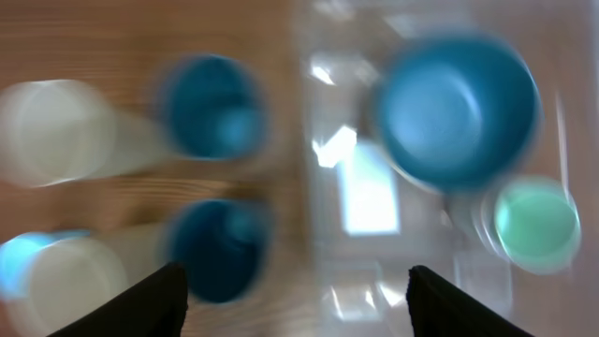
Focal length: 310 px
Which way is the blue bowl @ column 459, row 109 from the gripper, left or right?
right
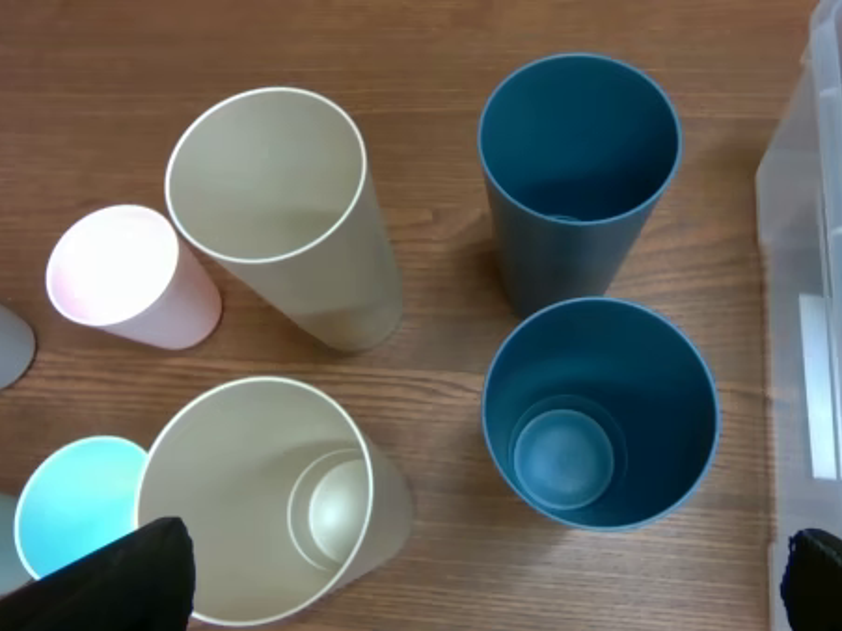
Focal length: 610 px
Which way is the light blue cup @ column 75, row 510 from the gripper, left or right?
left
